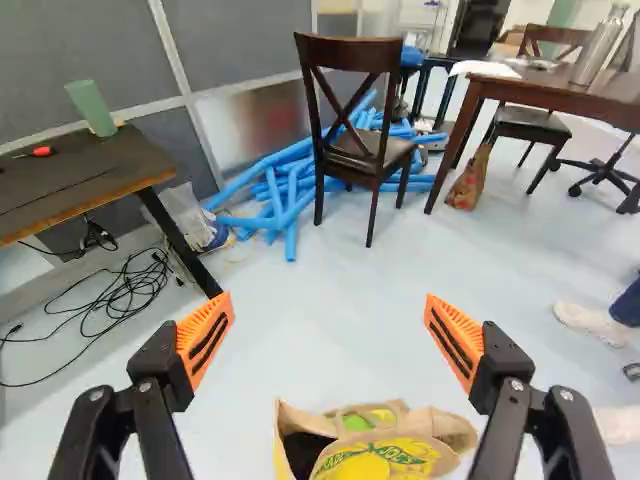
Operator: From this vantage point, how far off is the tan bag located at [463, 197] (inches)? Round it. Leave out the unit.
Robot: 60
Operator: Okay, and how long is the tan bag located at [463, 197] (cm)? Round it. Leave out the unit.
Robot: 44
